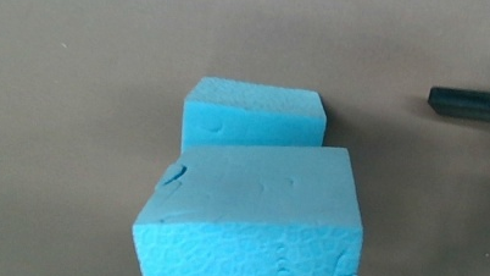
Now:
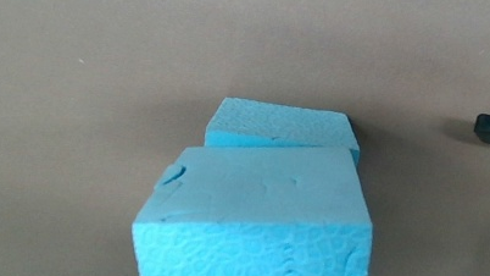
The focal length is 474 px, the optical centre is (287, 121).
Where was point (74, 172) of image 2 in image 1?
[59, 152]
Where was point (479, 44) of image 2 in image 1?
[438, 26]
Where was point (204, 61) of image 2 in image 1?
[181, 44]
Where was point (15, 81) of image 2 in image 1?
[1, 65]
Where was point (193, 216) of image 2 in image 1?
moved
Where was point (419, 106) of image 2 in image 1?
[384, 85]
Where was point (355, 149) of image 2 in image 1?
[323, 122]
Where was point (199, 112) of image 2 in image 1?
[177, 93]
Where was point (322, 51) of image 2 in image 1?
[292, 34]
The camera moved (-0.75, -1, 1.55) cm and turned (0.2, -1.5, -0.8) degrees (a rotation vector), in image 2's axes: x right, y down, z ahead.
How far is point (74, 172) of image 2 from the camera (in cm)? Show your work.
In image 1: (59, 152)
Lens distortion: small
With the camera's turn undone = (59, 152) rotated by (-0.2, 1.5, 0.8) degrees = (74, 150)
Shift in y = 150 - 172 = -22 px
Pixels from centre = 150 - 121 = 29 px
Depth = (focal length * move down - pixels from centre * move ahead) / shift = (474 * (-1) - 29 * 1.55) / (-22) = (-474 - 44.95) / (-22) = -518.95 / (-22) = 23.6 cm
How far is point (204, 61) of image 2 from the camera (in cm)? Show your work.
In image 1: (181, 44)
Lens distortion: small
With the camera's turn undone = (181, 44) rotated by (-0.2, 1.5, 0.8) degrees = (195, 45)
Shift in y = 45 - 61 = -16 px
Pixels from centre = 45 - 121 = -76 px
Depth = (focal length * move down - pixels from centre * move ahead) / shift = (474 * (-1) - (-76) * 1.55) / (-16) = (-474 - (-117.8)) / (-16) = -356.2 / (-16) = 22.3 cm
